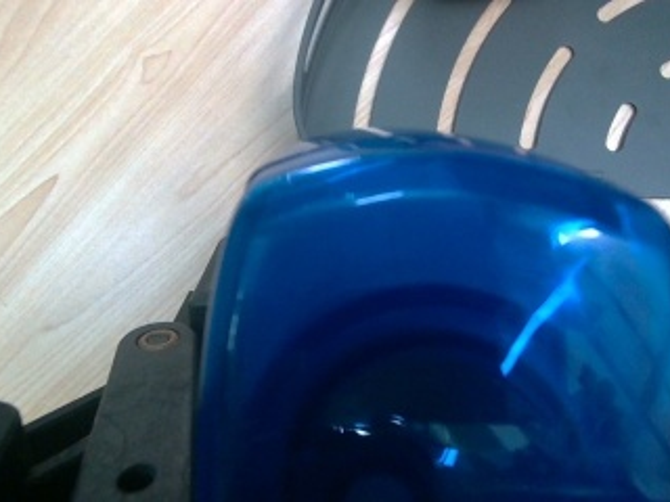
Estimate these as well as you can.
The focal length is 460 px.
[request] Would you say the tray at pixel (530, 95) sits under 150 millimeters away from the camera? Format: JSON
[reply] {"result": false}
[request] Depth of the surface at (589, 160) from the viewer? (Unit: mm) Format: JSON
[reply] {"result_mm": 225}
[request] camera to the surface at (189, 210) distance pls
(Unit: mm) Format: JSON
[reply] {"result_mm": 217}
[request] How far is the surface at (664, 208) from where the picture was taken? (Unit: mm) Format: JSON
[reply] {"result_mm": 226}
